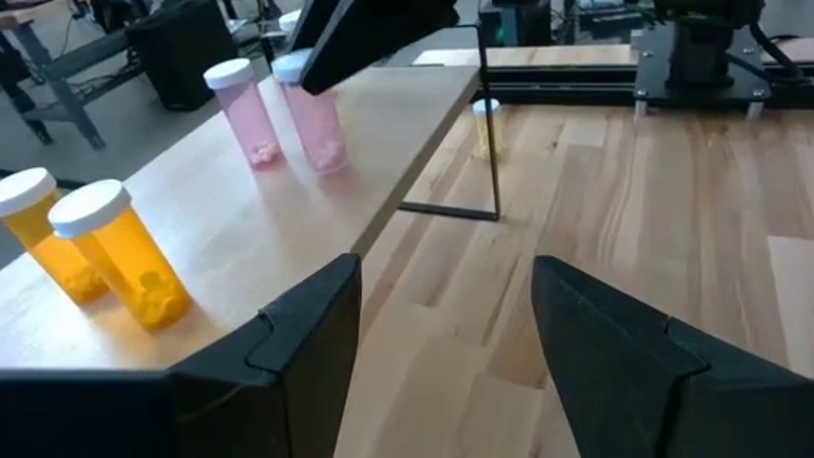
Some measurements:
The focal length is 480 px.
the pink bottle at pixel x=229, y=77 camera depth - 10.4 in
the white cap at pixel x=94, y=205 side-to-side offset relative to the gripper - 4.9 in left
left-right and up-down from the gripper's centerline to the pink bottle at pixel x=229, y=77 - 4.4 in left, 1.0 in up
